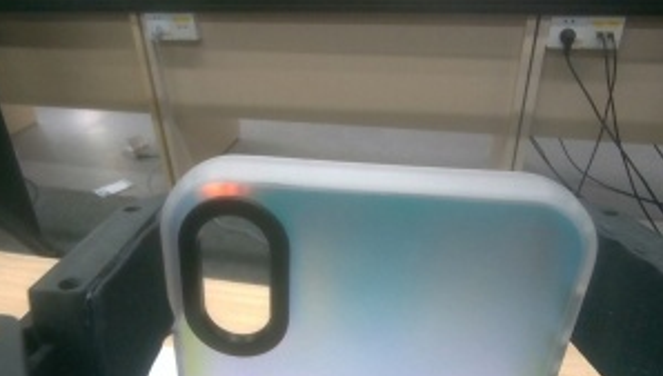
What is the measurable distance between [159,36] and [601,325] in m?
1.65

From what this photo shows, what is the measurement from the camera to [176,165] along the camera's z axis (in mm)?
1793

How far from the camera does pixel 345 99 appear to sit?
5.074ft

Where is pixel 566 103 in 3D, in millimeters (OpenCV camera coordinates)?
(655, -237, 1367)

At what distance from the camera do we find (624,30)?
1244mm

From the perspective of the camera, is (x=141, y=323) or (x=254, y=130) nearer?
(x=141, y=323)

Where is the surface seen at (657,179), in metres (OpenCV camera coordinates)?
(1.057, -0.029, 1.591)

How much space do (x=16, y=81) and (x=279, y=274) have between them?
6.740 feet

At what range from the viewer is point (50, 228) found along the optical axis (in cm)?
166.7

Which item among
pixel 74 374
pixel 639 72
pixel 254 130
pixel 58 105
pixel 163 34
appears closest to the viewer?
pixel 74 374

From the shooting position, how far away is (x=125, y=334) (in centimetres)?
7.6

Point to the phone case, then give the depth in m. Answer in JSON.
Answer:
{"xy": [403, 330], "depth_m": 0.083}

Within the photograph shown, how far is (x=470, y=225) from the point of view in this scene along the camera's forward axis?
7.6cm

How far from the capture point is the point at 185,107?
1669mm

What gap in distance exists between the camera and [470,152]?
6.885 feet

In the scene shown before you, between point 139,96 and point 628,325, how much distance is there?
5.843ft

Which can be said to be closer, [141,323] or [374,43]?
[141,323]

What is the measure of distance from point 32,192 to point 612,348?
220.0 centimetres
